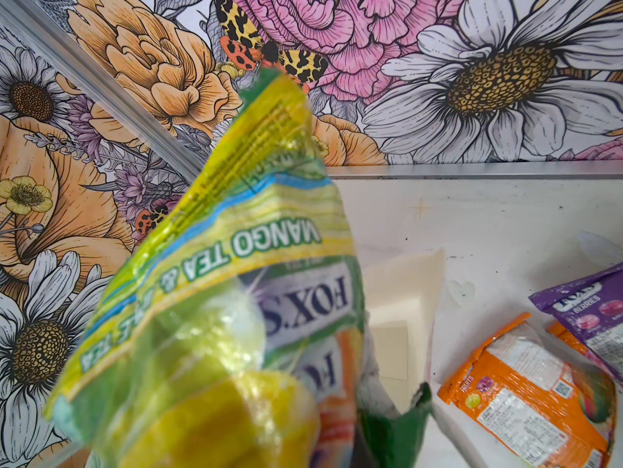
Question: Along the viewing direction, how far away is the spot at (428, 93)? (in m)
Answer: 0.367

Question: Are the camera and the spot at (576, 374) separated by more than 0.2 m?
Answer: yes

Question: I'm wondering how far the spot at (515, 435) is from the spot at (492, 155). (in m)
Answer: 0.359

Question: How far from the camera would you say the spot at (386, 121) is? (in m)
Answer: 0.424

